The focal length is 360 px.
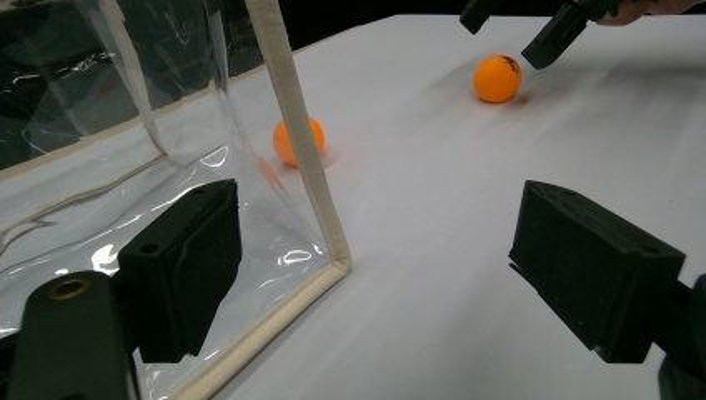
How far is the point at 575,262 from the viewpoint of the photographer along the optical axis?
0.259ft

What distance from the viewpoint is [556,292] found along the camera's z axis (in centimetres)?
8.5

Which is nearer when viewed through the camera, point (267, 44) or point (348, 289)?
point (267, 44)

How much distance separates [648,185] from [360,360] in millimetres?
201

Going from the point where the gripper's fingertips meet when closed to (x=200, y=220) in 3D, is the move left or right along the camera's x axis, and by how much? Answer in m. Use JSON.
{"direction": "left", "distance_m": 0.044}

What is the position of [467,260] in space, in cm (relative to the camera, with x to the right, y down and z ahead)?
(5.9, 3.2, 18.8)

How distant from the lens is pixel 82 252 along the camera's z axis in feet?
0.767

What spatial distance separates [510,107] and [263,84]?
0.244 metres

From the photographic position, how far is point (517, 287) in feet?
0.561

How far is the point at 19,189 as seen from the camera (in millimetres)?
319

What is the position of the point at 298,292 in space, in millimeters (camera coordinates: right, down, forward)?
(-27, 45, 178)

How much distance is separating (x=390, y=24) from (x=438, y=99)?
1.208 ft

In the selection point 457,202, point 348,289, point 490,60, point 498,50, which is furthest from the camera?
point 498,50

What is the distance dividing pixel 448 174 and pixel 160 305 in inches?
8.41

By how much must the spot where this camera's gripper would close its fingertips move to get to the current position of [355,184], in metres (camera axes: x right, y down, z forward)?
(-0.008, -0.013, 0.145)

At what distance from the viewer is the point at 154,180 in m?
0.299

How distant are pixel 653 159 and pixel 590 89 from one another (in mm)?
124

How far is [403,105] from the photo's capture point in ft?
1.160

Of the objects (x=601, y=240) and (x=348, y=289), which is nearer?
(x=601, y=240)

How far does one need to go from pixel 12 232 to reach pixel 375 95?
1.072 feet

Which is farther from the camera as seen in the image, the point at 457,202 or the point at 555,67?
the point at 555,67

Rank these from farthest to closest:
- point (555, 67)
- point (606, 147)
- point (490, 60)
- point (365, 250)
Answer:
point (555, 67)
point (490, 60)
point (606, 147)
point (365, 250)

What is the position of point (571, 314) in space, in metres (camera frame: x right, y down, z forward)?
(0.049, 0.026, 0.081)

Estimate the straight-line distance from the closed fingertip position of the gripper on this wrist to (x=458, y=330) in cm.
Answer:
8.0

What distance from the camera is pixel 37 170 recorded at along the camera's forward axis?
34.4 cm

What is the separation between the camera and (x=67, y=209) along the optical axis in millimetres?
280

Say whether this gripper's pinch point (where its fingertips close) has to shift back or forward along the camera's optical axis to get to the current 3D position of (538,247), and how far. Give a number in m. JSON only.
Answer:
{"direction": "back", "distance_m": 0.021}
